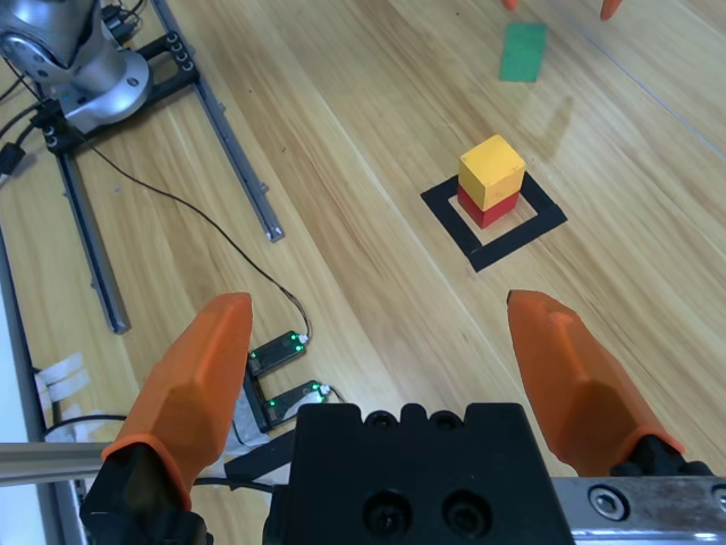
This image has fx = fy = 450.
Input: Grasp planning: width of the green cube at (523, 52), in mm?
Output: The green cube at (523, 52): about 38 millimeters.
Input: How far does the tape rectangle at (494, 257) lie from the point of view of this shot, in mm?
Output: The depth is 423 millimeters.
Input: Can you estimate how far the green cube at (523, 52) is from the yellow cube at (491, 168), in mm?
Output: Close to 172 millimeters.
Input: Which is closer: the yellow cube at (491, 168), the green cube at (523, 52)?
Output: The yellow cube, it seems.
